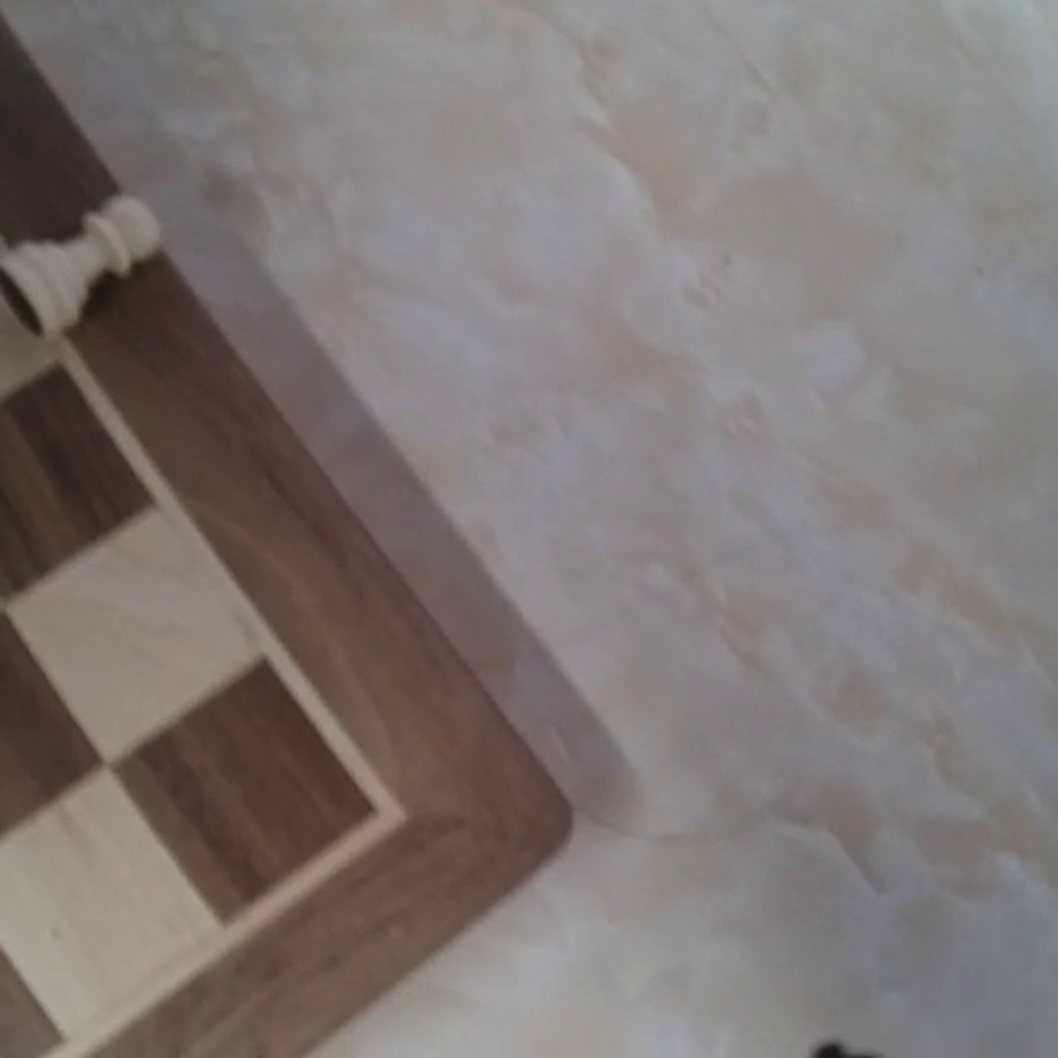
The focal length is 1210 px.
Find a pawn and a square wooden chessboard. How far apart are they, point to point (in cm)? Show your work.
Pawn: pixel (46, 279), depth ≈ 18.5 cm
Square wooden chessboard: pixel (146, 778), depth ≈ 18.0 cm
Difference across the image ≈ 8.0 cm
Depth difference = 18.5 - 18.0 = 0.5 cm
Straight-line distance = √(difference across the image² + depth difference²) = √(8.0² + 0.5²) = 8.0 cm
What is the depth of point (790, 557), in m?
0.239
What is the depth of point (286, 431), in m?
0.201
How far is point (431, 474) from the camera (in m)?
0.229
